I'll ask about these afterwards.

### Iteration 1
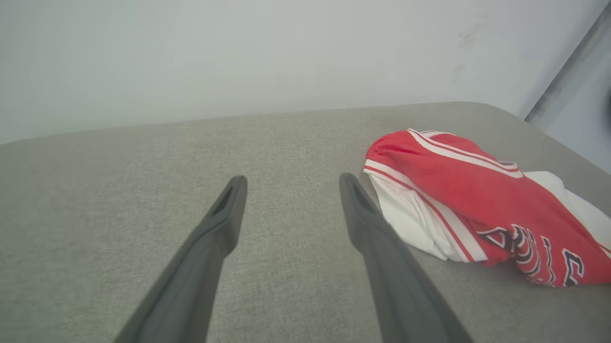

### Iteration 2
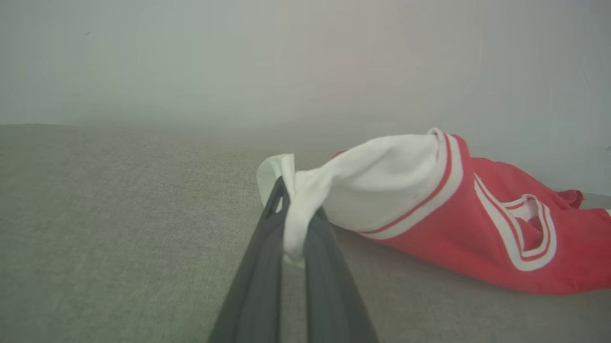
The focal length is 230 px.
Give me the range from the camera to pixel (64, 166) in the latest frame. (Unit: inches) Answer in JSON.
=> {"estimate_in": 8.3}
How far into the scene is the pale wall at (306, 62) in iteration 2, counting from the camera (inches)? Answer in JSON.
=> {"estimate_in": 14.1}
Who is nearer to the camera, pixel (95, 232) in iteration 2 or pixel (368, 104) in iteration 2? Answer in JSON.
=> {"estimate": "pixel (95, 232) in iteration 2"}
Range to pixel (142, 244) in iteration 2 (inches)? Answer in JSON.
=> {"estimate_in": 6.7}
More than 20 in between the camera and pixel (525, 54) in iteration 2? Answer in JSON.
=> {"estimate": false}
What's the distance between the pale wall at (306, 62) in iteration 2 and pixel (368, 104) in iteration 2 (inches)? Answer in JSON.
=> {"estimate_in": 5.0}
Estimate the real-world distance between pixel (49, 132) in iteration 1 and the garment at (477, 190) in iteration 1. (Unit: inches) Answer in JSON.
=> {"estimate_in": 32.0}
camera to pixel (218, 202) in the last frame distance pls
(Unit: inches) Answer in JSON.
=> {"estimate_in": 8.4}
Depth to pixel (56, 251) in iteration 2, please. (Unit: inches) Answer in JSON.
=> {"estimate_in": 6.1}
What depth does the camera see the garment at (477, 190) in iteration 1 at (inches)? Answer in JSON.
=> {"estimate_in": 8.3}
